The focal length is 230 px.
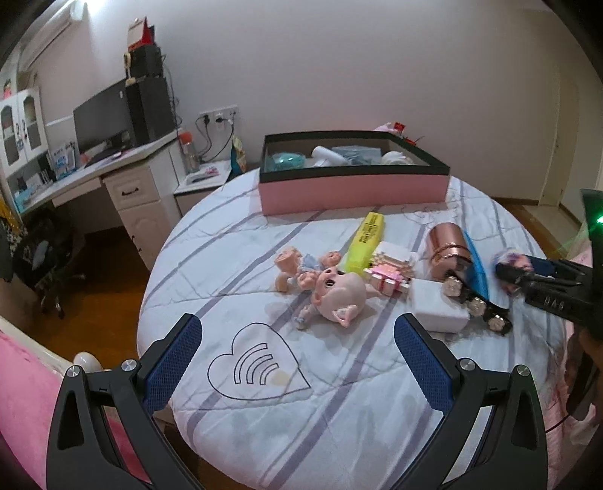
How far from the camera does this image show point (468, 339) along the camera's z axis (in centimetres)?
13.7

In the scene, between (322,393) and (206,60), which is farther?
(206,60)

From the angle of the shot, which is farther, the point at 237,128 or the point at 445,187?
the point at 237,128

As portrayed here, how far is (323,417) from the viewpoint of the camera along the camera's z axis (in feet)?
0.369

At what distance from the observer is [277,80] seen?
109.5 centimetres

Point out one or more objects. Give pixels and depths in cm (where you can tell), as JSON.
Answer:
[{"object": "white box", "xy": [437, 302], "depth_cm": 14.9}, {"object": "pig doll", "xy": [339, 294], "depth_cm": 15.6}, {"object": "yellow box", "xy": [368, 236], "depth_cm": 23.1}, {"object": "round striped bed", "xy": [339, 415], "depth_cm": 11.3}, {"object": "rose-gold cylinder", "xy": [449, 245], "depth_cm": 17.6}, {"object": "monitor", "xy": [102, 121]}]

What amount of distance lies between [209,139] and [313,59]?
805mm

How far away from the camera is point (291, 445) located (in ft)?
0.326

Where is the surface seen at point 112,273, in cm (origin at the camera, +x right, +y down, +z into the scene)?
(-130.5, 17.8, 126.8)

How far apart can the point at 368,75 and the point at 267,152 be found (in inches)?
47.09

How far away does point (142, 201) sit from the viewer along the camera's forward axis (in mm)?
933

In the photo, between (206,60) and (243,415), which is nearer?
(243,415)

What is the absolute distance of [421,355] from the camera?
7.7 cm

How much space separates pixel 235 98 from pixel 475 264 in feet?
4.675

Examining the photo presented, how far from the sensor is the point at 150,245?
3.627 feet

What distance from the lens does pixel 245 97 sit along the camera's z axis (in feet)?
3.747

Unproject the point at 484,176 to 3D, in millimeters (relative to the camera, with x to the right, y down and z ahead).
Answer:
(1746, -665, 1548)

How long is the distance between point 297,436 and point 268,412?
2.5 centimetres
